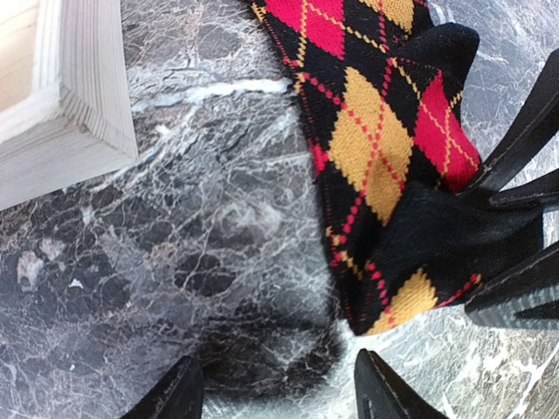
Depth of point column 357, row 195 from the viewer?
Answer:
10.1 cm
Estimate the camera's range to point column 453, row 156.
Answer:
10.2 cm
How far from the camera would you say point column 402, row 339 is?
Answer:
10.8 cm
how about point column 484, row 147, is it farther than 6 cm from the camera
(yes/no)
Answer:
yes
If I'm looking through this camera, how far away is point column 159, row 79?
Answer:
9.5 cm
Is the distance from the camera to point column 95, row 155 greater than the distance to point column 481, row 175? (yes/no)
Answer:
no
